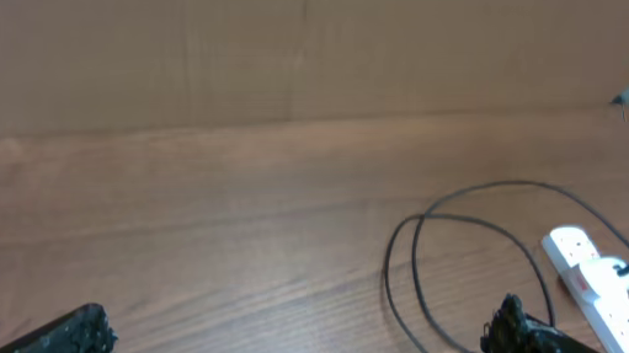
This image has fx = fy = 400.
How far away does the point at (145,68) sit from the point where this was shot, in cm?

50.7 centimetres from the camera.

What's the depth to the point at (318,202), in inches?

The point at (318,202) sits about 22.0 inches away.

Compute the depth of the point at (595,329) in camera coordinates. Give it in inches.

The depth is 20.3 inches.

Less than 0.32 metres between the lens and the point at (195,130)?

no

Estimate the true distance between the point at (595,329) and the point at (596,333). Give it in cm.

0.6 centimetres or so.

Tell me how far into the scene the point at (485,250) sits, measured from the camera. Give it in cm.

The depth is 56.2 centimetres.

